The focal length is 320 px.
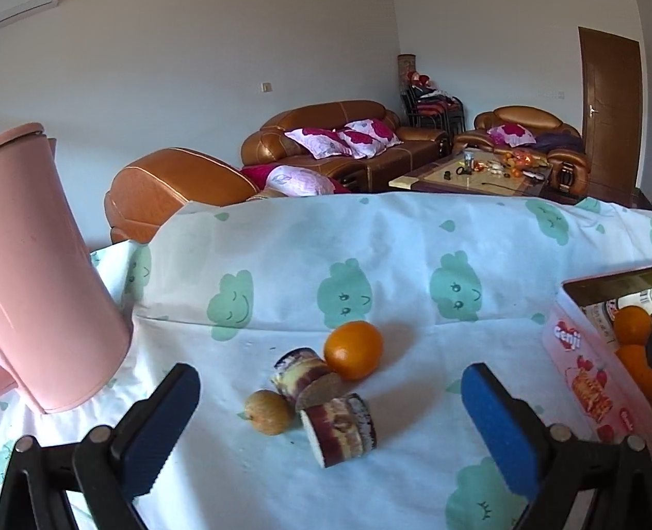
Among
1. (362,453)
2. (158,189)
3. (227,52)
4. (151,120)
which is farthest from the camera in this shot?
(227,52)

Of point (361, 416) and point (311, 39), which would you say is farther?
point (311, 39)

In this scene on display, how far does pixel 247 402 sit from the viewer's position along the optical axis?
0.159 m

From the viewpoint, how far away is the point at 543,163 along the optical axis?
184.4 cm

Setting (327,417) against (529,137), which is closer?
(327,417)

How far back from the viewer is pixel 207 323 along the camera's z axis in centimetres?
25.1

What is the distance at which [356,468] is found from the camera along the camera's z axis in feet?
0.456

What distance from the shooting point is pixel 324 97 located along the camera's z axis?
9.781 feet

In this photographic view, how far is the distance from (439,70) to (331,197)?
4502mm

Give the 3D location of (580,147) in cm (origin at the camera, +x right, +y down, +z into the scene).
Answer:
(273.1, -130.1, 241.0)

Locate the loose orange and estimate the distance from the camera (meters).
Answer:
[353,349], 0.184 meters

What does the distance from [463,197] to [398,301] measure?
0.401ft

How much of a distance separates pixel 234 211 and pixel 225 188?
32.86 inches

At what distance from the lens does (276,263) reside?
26.7 centimetres

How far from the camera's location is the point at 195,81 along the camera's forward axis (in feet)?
6.419

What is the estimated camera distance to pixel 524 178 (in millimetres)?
1588

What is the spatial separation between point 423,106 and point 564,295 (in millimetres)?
4048

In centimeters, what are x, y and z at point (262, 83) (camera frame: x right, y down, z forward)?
(-55.7, -160.2, 241.4)
